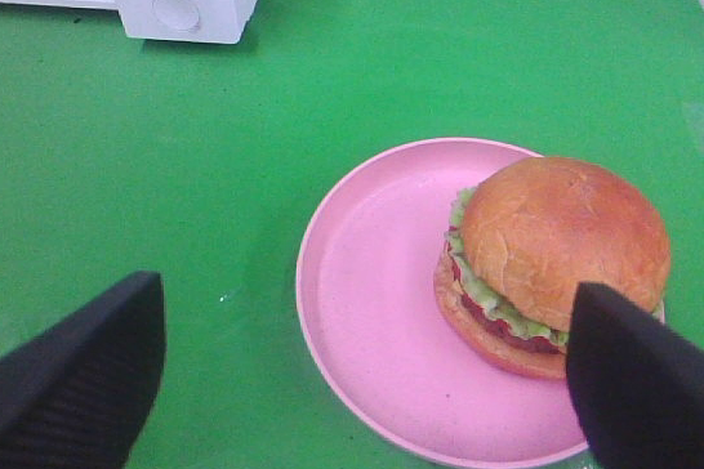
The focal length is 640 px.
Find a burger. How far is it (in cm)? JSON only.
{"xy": [556, 242], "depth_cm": 31.7}
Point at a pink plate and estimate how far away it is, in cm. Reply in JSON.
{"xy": [368, 313], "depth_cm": 38.6}
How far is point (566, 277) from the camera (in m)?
0.314
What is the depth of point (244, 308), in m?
0.387
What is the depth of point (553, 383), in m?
0.361
